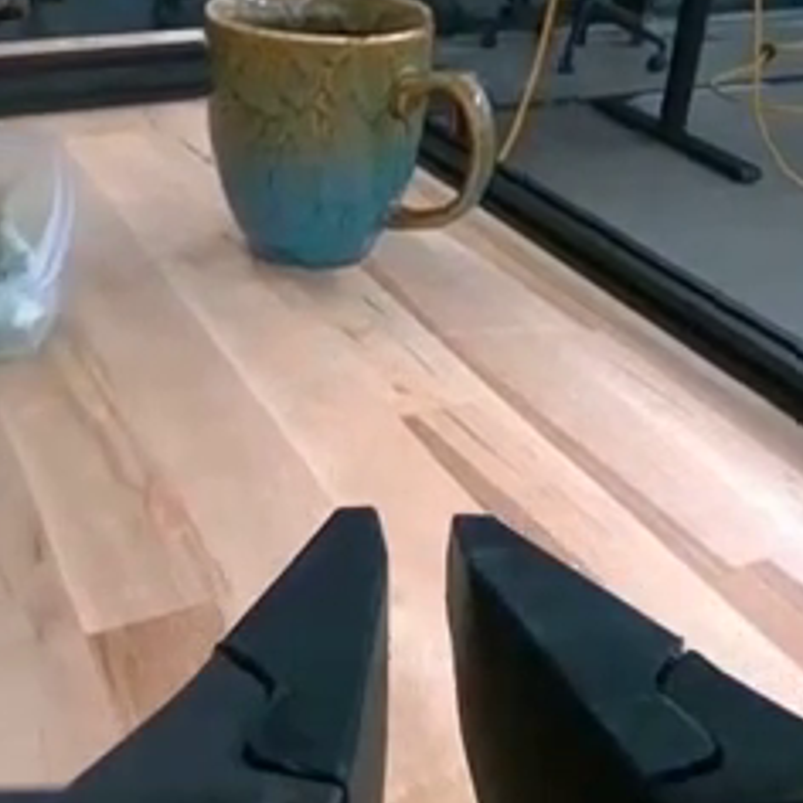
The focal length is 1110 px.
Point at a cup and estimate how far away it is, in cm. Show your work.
Location: (318, 49)
Opposite edges: (209, 128), (491, 120)
Span in pixels = sqrt((491 - 209)^2 + (128 - 120)^2) = 282 px
True span ≈ 12.4 cm
Distance = focal length * true span / span in pixels = 1110 * 12.4 / 282 = 48.8 cm
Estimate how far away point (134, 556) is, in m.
0.343
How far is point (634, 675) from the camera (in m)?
0.072
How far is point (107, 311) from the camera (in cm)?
48.1
